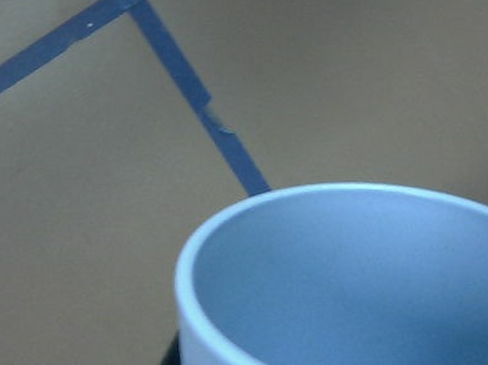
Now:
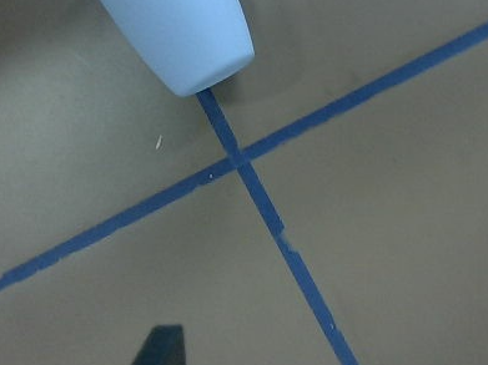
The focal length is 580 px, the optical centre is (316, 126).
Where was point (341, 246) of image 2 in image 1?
[296, 116]
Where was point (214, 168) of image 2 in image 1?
[92, 13]
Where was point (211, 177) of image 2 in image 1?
[91, 26]
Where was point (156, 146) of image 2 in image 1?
out of view
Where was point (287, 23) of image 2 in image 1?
out of view
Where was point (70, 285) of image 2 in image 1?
out of view
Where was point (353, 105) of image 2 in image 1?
out of view
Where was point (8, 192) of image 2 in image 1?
out of view
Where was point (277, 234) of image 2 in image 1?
[200, 106]
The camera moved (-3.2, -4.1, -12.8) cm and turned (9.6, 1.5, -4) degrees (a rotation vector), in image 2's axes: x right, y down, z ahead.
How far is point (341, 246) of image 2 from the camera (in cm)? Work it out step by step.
In image 1: (296, 116)
Lens distortion: small
With the camera's turn undone = (296, 116) rotated by (-9.6, -1.5, 4) degrees = (278, 212)
Disparity in x = 278 − 341 = -63 px
Pixels from centre = 278 − 316 = -38 px
Depth = (focal length × move right − pixels from centre × move ahead) ÷ disparity = (580 × (-3.2) − (-38) × (-12.8)) ÷ (-63) = (-1856 − 486.4) ÷ (-63) = -2342.4 ÷ (-63) = 37.2 cm
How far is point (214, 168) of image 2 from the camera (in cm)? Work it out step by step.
In image 1: (92, 13)
Lens distortion: small
With the camera's turn undone = (92, 13) rotated by (-9.6, -1.5, 4) degrees = (84, 95)
Disparity in x = 84 − 214 = -130 px
Pixels from centre = 84 − 316 = -232 px
Depth = (focal length × move right − pixels from centre × move ahead) ÷ disparity = (580 × (-3.2) − (-232) × (-12.8)) ÷ (-130) = (-1856 − 2969.6) ÷ (-130) = -4825.6 ÷ (-130) = 37.1 cm
